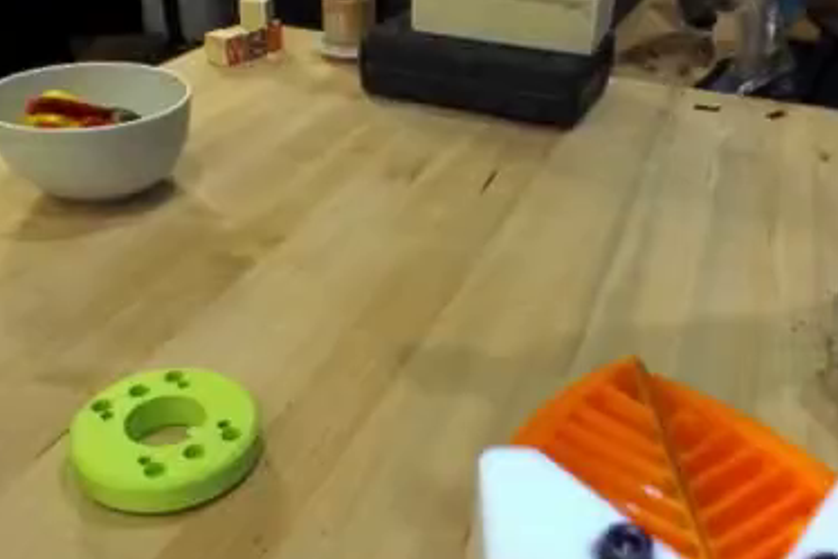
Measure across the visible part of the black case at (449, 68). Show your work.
Physical size ≈ 24.6 cm
Opposite edges: (360, 60), (604, 82)
Size in pixels = √((604 - 360)² + (82 - 60)²) = 245 px
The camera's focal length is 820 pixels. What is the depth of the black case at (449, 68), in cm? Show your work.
Depth = focal length · physical size / size in pixels = 820 · 24.6 / 245 = 82.3 cm
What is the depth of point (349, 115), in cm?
80.4
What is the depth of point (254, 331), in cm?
49.4
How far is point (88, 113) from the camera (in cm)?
61.5
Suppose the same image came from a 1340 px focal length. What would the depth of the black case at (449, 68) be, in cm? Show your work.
Depth = focal length · physical size / size in pixels = 1340 · 24.6 / 245 = 134.5 cm
